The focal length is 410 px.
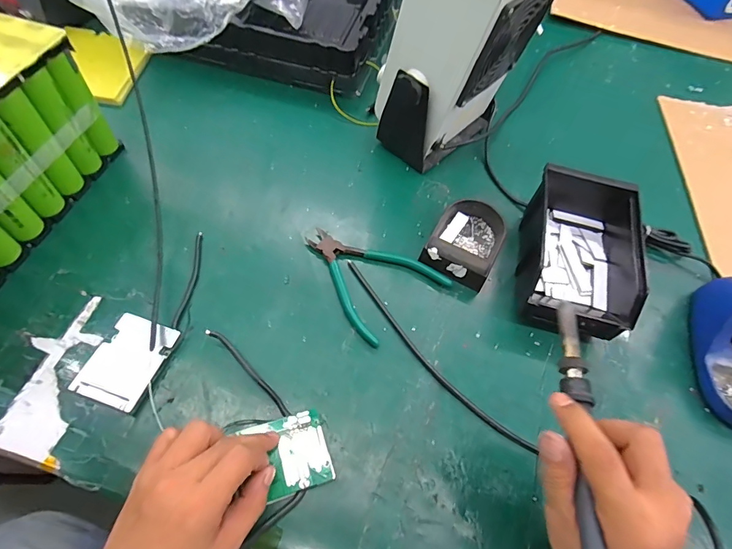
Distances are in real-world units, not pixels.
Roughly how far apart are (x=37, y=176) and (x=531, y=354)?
533 mm

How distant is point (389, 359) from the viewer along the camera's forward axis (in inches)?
15.85

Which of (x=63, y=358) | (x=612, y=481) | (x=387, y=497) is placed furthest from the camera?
(x=63, y=358)

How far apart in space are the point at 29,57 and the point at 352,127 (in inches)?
13.88

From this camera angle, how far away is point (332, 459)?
0.35 m

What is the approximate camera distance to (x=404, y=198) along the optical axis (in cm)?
51.4

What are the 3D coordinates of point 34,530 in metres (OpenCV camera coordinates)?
(-0.418, 0.323, 0.518)

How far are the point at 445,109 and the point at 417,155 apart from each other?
0.08 metres

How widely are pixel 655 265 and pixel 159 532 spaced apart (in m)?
0.56

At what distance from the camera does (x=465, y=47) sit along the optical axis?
0.39 m

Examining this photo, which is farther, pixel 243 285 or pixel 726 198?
pixel 726 198

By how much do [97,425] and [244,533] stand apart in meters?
0.16

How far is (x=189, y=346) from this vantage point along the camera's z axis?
39.4 centimetres

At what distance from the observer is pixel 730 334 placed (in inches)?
15.82

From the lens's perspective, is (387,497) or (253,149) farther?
(253,149)

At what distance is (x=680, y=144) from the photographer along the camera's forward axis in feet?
1.98

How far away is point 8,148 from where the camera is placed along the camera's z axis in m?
0.38

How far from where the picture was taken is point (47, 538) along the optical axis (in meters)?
0.53

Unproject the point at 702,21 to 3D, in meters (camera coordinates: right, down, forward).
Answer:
(0.621, -0.467, 0.757)

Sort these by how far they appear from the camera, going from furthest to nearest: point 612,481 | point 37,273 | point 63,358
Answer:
1. point 37,273
2. point 63,358
3. point 612,481

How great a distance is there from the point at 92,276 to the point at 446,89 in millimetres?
420

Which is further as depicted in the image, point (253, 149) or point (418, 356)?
point (253, 149)

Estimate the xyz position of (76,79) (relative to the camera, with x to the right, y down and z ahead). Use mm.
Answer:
(-304, -205, 433)
